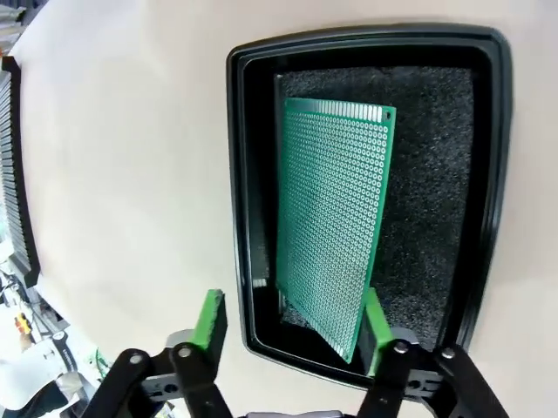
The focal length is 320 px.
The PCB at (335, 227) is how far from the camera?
Around 15.4cm.
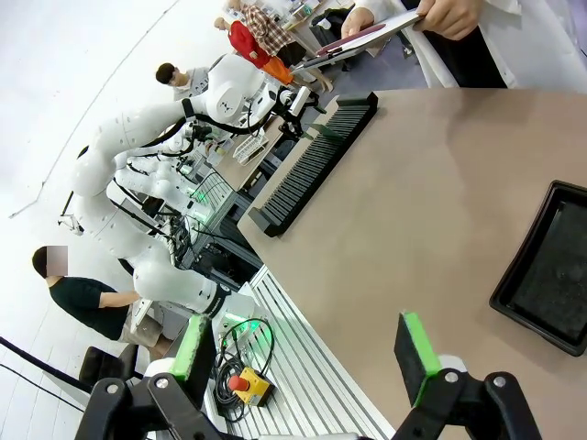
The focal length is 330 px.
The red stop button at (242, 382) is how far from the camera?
Around 74.6cm.
